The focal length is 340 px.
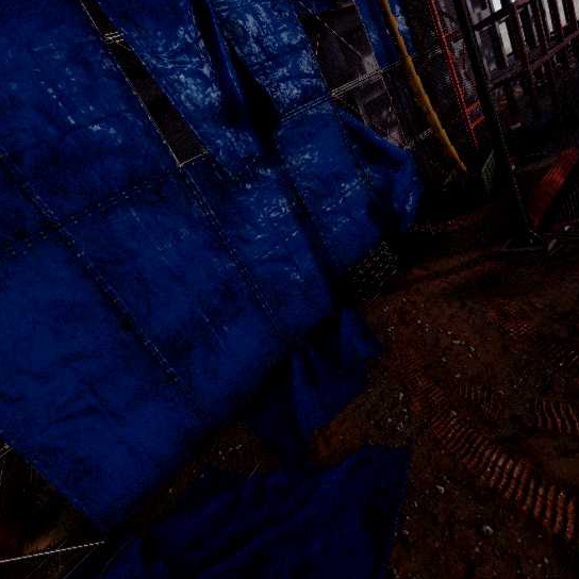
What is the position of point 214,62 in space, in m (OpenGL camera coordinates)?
(-2.55, 7.72, -11.38)

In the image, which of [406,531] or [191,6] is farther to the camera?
[191,6]

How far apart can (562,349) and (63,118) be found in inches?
547

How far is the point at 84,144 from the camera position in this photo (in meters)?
9.42

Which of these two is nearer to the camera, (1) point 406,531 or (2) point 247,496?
(1) point 406,531

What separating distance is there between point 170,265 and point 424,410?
8.37 metres

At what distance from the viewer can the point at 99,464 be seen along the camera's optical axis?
973 centimetres

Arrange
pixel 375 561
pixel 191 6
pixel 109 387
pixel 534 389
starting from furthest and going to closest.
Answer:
pixel 191 6, pixel 109 387, pixel 534 389, pixel 375 561

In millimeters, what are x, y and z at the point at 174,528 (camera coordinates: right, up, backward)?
(-3005, -6198, -8958)

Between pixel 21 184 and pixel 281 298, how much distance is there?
860cm

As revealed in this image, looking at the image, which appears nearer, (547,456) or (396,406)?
(547,456)

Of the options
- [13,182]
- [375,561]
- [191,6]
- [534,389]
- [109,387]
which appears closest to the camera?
[375,561]

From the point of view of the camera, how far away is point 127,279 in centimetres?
1010

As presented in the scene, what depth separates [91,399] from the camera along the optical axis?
9589 millimetres

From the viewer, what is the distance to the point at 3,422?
8489 mm

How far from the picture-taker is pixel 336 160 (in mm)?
15004

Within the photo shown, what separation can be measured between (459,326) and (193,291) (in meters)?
8.47

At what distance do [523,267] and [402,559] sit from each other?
9547 mm

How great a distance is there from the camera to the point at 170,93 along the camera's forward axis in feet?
34.4

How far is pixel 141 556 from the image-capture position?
8.39 m

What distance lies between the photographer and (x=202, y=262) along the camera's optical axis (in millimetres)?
11449

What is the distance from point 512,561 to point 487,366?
422 centimetres

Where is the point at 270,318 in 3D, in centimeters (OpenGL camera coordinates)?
(-72, -110, -1304)
